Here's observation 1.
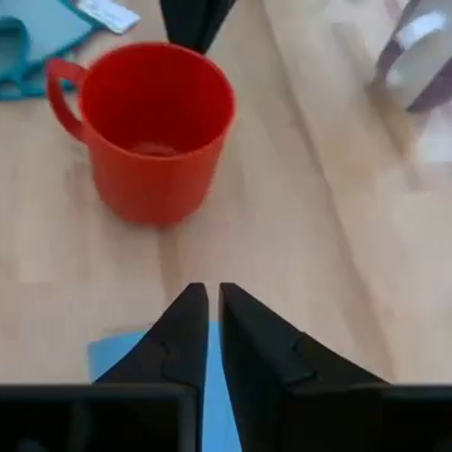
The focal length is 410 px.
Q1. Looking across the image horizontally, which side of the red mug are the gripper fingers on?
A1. Right

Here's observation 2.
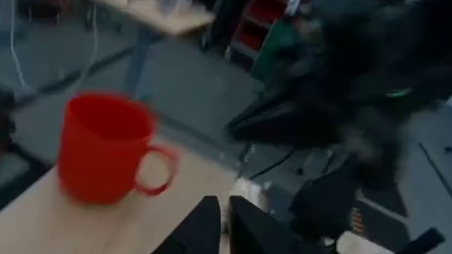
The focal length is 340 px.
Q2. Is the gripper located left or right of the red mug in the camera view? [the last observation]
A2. Right

